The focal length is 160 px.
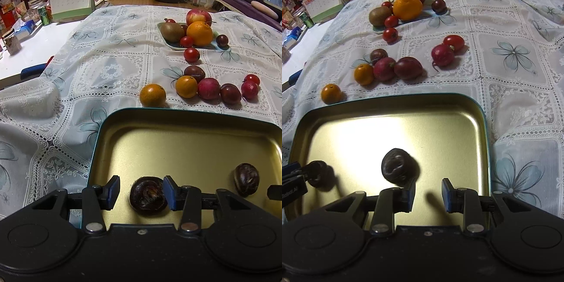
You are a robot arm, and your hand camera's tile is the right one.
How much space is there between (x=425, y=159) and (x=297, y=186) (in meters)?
0.16

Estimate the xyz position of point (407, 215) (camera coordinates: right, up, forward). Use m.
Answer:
(-0.020, -0.094, 0.187)

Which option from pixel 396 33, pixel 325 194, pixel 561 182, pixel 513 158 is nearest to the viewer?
pixel 561 182

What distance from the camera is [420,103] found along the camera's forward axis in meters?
0.22

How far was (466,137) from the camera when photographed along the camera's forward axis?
0.20 metres

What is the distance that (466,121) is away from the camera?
0.688 feet

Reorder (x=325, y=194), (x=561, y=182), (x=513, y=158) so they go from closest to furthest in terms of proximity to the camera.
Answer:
(x=561, y=182)
(x=513, y=158)
(x=325, y=194)

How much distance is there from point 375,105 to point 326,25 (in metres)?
0.89

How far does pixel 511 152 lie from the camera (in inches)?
6.22

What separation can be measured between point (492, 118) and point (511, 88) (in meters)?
0.06

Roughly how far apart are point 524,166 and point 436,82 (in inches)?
6.67

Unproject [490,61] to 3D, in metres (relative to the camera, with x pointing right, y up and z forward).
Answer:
(0.107, 0.129, 0.221)

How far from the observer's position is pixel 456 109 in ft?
0.70

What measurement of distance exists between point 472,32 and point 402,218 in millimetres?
338

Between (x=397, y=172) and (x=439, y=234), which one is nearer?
(x=439, y=234)

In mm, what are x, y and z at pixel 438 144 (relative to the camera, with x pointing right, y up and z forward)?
(20, -5, 208)

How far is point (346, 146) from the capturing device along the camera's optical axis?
234mm

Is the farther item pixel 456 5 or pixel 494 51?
pixel 456 5

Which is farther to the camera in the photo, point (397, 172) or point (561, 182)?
point (397, 172)

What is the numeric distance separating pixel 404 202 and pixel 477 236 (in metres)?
0.05

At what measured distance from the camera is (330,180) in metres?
0.22

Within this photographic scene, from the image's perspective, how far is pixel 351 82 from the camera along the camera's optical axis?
26.2 cm

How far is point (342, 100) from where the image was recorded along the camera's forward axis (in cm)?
25.3
